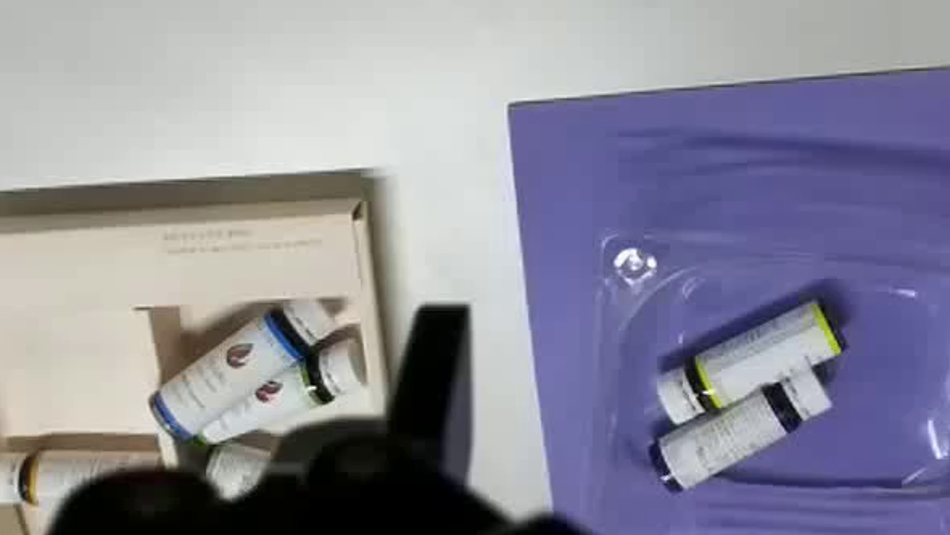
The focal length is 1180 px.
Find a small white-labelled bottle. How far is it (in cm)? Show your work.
Location: (269, 345)
Edges: (158, 423), (323, 308)
Span in pixels = √((323 - 158)² + (423 - 308)²) = 201 px
True span ≈ 8.4 cm
Depth = focal length × true span / span in pixels = 1180 × 8.4 / 201 = 49.3 cm
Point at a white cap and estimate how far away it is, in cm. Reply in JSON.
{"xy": [5, 469], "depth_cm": 50.5}
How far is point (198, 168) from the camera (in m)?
0.476
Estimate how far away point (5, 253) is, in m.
0.465
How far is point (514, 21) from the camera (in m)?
0.455
